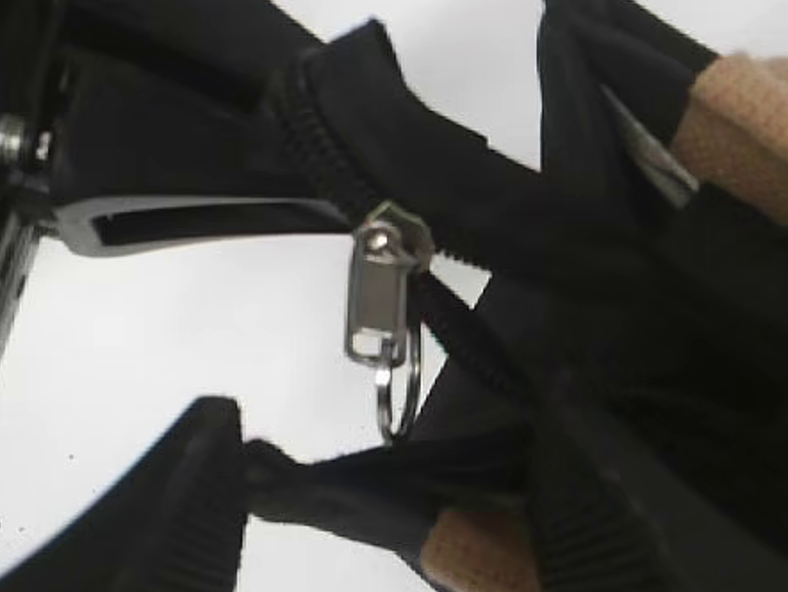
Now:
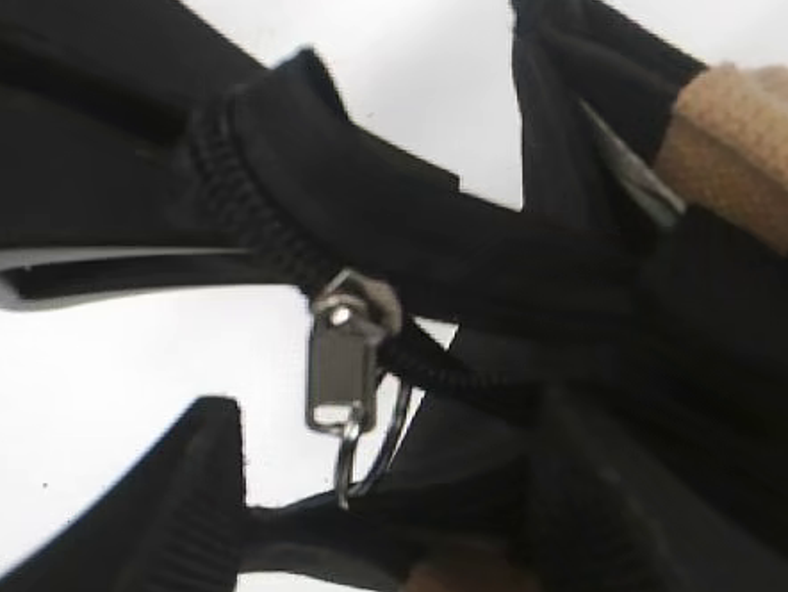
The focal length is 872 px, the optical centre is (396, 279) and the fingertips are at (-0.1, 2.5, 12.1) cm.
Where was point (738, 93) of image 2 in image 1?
[750, 79]
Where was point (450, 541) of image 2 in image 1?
[472, 494]
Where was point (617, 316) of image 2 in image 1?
[636, 282]
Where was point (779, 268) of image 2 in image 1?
[786, 242]
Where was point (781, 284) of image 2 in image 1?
out of view
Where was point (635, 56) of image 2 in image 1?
[655, 44]
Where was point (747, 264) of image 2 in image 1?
[755, 237]
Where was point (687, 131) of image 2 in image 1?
[702, 113]
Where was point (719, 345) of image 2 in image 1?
[729, 308]
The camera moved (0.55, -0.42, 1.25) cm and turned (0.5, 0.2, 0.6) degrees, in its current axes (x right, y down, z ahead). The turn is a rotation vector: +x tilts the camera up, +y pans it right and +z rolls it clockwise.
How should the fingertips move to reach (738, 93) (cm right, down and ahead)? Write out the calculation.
Match in image 1: (750, 79)
Lens distortion: small
Without the rotation = (750, 79) rotated by (-0.5, -0.2, -0.6) degrees = (744, 84)
Parallax in y = 84 − 93 = -9 px, too small to triangulate
Estimated depth ≈ 12.7 cm
Right of the camera = (x − centre x) × depth ÷ focal length = (738 − 396) × 12.7 ÷ 872 = 5.0 cm
Down from the camera = (y − centre y) × depth ÷ focal length = (93 − 279) × 12.7 ÷ 872 = -2.7 cm
Offset = (right, down, depth) − fingertips = (5.0, -2.7, 12.7) − (-0.1, 2.5, 12.1) = (5.1, -5.2, 0.6) cm
Between the fingers? no
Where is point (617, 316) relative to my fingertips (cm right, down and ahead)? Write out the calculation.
Match in image 1: (636, 282)
Lens distortion: small
Without the rotation = (636, 282) rotated by (-0.5, -0.2, -0.6) degrees = (633, 287)
Parallax in y = 287 − 316 = -29 px
Pixels from centre = 287 − 279 = 8 px
Depth = (focal length × move down − pixels from centre × move ahead) ÷ parallax = (872 × (-0.42) − 8 × 1.25) ÷ (-29) = (-366.24 − 10) ÷ (-29) = -376.24 ÷ (-29) = 13.0 cm
Right of the camera = (x − centre x) × depth ÷ focal length = (617 − 396) × 13.0 ÷ 872 = 3.3 cm
Down from the camera = (y − centre y) × depth ÷ focal length = (316 − 279) × 13.0 ÷ 872 = 0.6 cm
Offset = (right, down, depth) − fingertips = (3.3, 0.6, 13.0) − (-0.1, 2.5, 12.1) = (3.4, -1.9, 0.9) cm
Between the fingers? no
